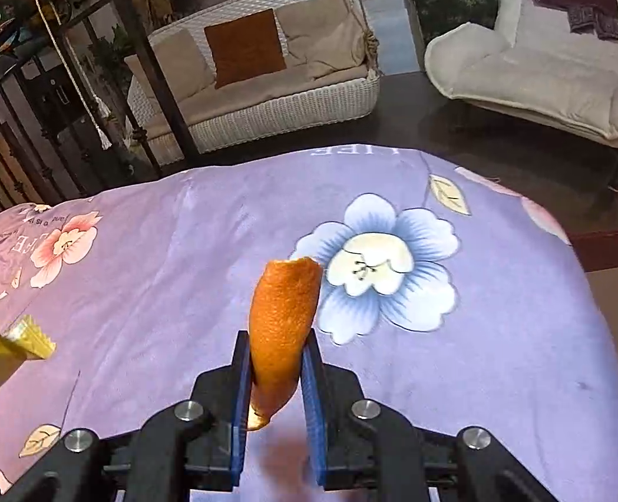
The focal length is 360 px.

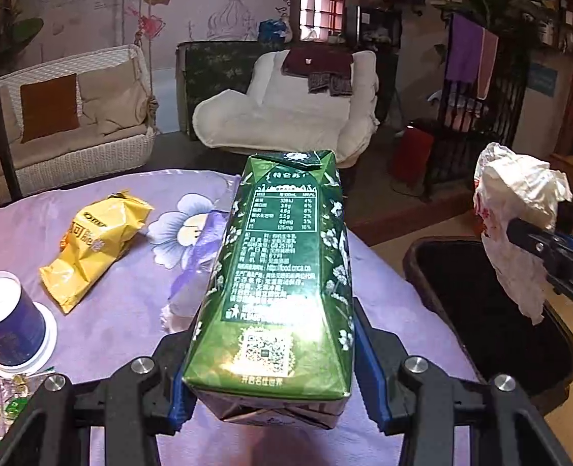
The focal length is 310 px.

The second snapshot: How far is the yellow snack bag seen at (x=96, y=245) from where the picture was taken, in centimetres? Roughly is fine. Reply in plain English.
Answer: The z-distance from the camera to the yellow snack bag seen at (x=96, y=245) is 28 centimeters.
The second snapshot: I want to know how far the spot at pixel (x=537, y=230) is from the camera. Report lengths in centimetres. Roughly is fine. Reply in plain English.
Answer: The distance between the camera and the spot at pixel (x=537, y=230) comes out to 16 centimeters.
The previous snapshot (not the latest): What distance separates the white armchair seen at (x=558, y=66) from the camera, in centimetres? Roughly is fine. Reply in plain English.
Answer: Judging by eye, the white armchair seen at (x=558, y=66) is 88 centimeters from the camera.
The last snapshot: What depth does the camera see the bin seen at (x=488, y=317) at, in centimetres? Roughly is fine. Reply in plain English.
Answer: The camera depth at the bin seen at (x=488, y=317) is 43 centimeters.
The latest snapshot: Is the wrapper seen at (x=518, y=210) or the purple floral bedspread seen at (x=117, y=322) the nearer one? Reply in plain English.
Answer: Weighing the wrapper seen at (x=518, y=210) against the purple floral bedspread seen at (x=117, y=322) for camera distance, the nearer is the wrapper.
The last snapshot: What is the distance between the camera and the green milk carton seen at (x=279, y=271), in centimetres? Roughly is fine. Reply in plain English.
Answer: Seen from the camera, the green milk carton seen at (x=279, y=271) lies at a depth of 9 centimeters.
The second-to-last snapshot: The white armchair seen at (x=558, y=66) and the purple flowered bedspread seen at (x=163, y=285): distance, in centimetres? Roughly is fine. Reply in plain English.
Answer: Between the white armchair seen at (x=558, y=66) and the purple flowered bedspread seen at (x=163, y=285), the distance is 130 centimeters.
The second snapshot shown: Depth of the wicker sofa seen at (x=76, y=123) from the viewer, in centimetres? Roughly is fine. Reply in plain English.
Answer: The distance from the camera to the wicker sofa seen at (x=76, y=123) is 131 centimeters.
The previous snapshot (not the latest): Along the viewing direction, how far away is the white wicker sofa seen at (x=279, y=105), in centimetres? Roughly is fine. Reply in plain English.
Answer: The image puts the white wicker sofa seen at (x=279, y=105) at a depth of 120 centimeters.
